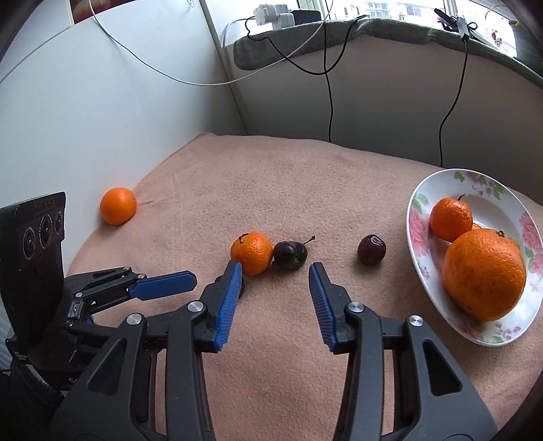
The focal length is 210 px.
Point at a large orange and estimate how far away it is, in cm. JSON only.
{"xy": [251, 248], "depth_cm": 16.6}
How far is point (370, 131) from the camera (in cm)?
36.0
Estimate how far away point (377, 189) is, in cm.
21.0
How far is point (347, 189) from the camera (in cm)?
22.1
